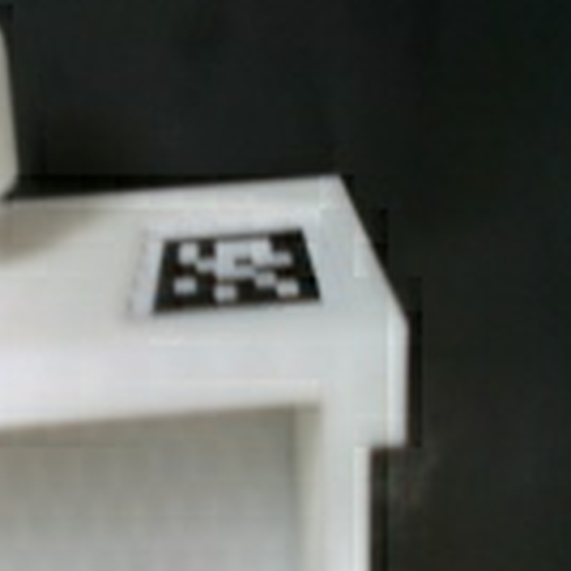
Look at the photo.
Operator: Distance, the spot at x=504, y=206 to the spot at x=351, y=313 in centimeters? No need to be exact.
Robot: 5cm.
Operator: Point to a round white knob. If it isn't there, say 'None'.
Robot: None
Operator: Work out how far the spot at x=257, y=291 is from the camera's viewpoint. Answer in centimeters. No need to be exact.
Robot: 8cm.
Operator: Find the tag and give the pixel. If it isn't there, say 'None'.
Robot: x=240, y=266
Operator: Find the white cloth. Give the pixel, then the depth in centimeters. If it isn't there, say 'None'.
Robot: None
